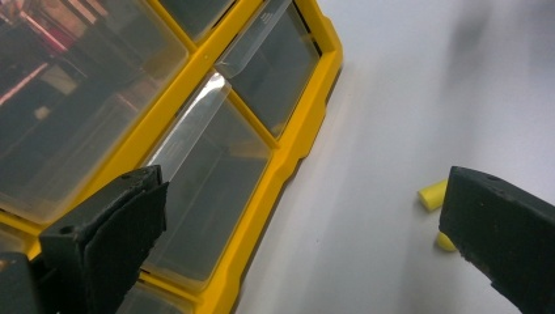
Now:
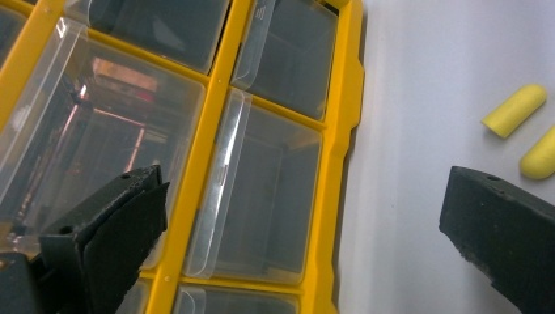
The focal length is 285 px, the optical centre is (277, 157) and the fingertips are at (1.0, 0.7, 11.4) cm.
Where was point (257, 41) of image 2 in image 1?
[254, 40]
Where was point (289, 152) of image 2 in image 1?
[229, 157]
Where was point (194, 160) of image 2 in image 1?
[144, 126]
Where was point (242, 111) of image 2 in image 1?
[217, 96]
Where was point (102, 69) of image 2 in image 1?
out of view
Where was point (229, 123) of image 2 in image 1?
[200, 102]
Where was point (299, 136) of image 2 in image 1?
[246, 145]
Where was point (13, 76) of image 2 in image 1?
out of view
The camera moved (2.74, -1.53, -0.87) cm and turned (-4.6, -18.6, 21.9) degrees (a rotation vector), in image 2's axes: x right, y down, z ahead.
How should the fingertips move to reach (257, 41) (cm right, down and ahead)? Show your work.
Same point in image 1: (254, 40)
Lens distortion: small
With the camera's turn undone = (254, 40) rotated by (4.6, 18.6, -21.9) degrees = (298, 13)
Parallax in x = 298 - 257 = 41 px
Pixels from centre = 298 - 277 = 21 px
Depth = (focal length * move right - pixels from centre * move ahead) / parallax = (285 * 2.74 - 21 * (-0.87)) / 41 = (780.9 - (-18.27)) / 41 = 799.17 / 41 = 19.5 cm
Right of the camera = (x - centre x) * depth / focal length = (257 - 277) * 19.5 / 285 = -1.4 cm
Down from the camera = (y - centre y) * depth / focal length = (41 - 157) * 19.5 / 285 = -7.9 cm
From the fingertips = (right, down, depth) - fingertips = (-1.4, -7.9, 19.5) - (1.0, 0.7, 11.4) = (-2.4, -8.6, 8.1) cm
Would the fingertips close on that exact spot? no
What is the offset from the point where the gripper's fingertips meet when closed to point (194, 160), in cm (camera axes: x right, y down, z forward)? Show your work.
Same point in image 1: (144, 126)
Lens distortion: small
With the camera's turn undone = (144, 126) rotated by (4.6, 18.6, -21.9) degrees = (237, 138)
Parallax in x = 237 - 194 = 43 px
Pixels from centre = 237 - 277 = -40 px
Depth = (focal length * move right - pixels from centre * move ahead) / parallax = (285 * 2.74 - (-40) * (-0.87)) / 43 = (780.9 - 34.8) / 43 = 746.1 / 43 = 17.4 cm
Right of the camera = (x - centre x) * depth / focal length = (194 - 277) * 17.4 / 285 = -5.1 cm
Down from the camera = (y - centre y) * depth / focal length = (160 - 157) * 17.4 / 285 = 0.2 cm
From the fingertips = (right, down, depth) - fingertips = (-5.1, 0.2, 17.4) - (1.0, 0.7, 11.4) = (-6.1, -0.5, 6.0) cm
Would the fingertips close on that exact spot? no
